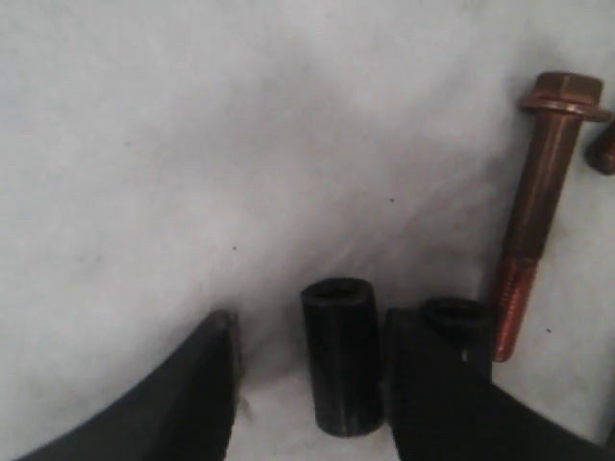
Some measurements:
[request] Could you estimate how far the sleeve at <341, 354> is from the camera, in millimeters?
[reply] 108 millimeters
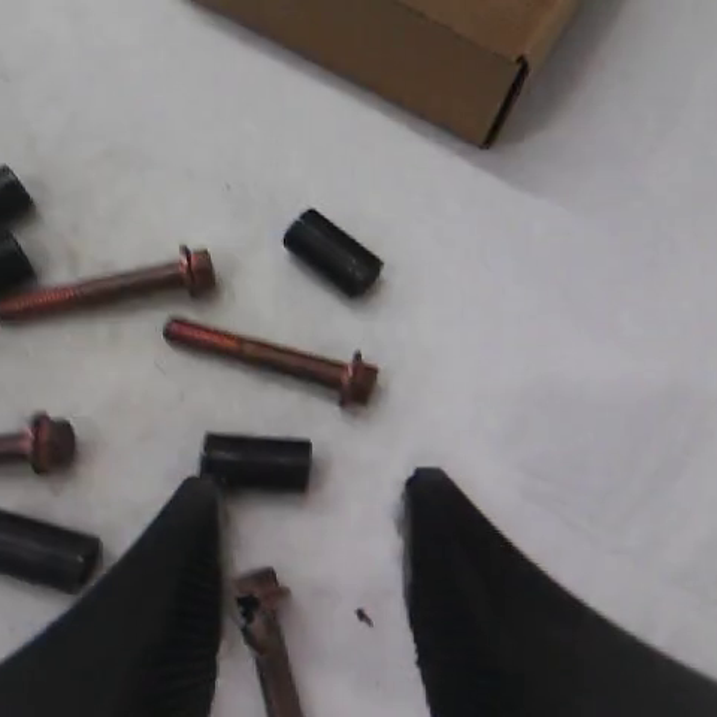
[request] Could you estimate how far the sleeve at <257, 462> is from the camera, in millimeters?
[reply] 218 millimeters
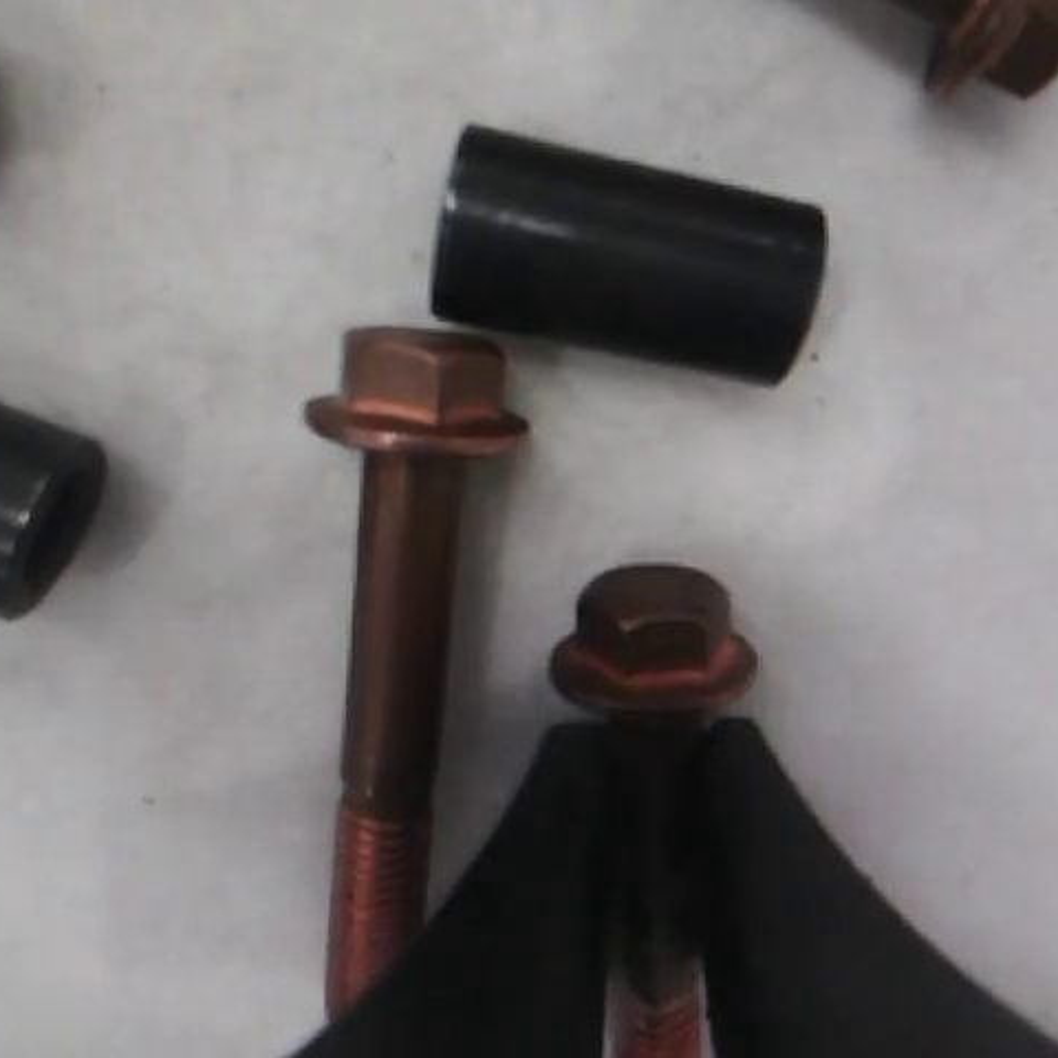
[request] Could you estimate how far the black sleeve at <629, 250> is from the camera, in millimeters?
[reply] 91 millimeters
